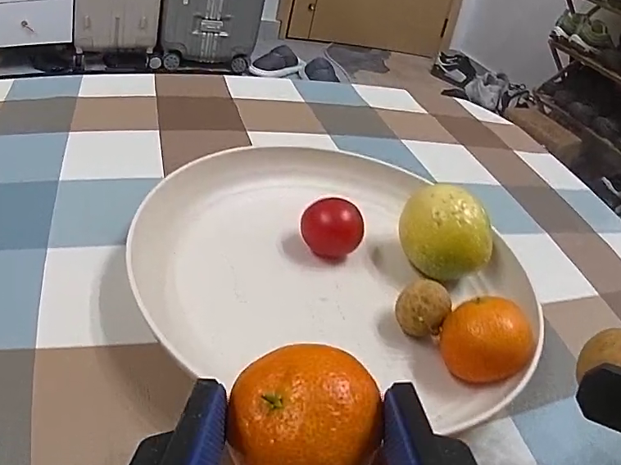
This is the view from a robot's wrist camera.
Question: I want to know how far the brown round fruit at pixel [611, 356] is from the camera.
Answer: 0.141 meters.

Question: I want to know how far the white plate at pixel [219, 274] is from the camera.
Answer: 0.241 meters.

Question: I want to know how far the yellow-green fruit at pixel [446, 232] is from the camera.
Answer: 0.245 meters.

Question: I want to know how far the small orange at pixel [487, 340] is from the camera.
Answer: 0.197 meters.

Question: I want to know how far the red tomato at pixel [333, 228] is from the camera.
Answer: 0.250 meters.

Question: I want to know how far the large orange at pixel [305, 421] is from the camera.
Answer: 0.115 meters.

